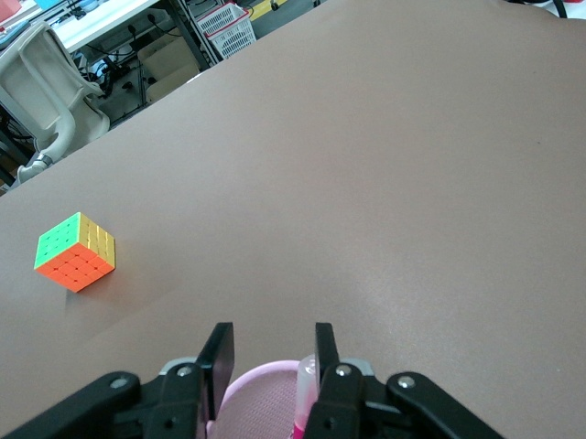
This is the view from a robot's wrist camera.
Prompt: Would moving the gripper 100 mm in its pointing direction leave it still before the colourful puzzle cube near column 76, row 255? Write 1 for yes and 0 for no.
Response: 1

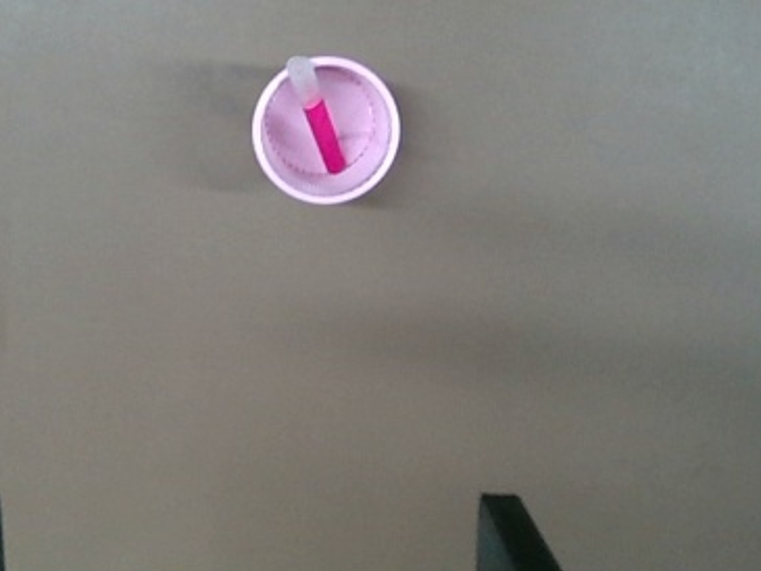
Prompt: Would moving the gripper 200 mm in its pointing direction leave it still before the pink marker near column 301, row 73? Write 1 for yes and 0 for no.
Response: 1

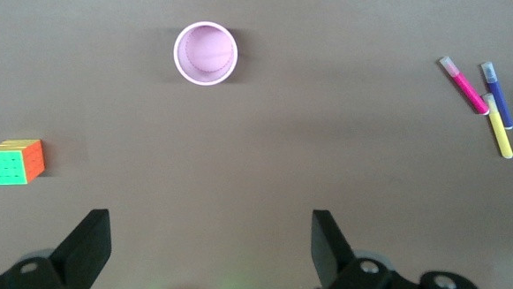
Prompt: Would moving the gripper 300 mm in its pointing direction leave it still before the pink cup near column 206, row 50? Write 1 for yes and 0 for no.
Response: 1

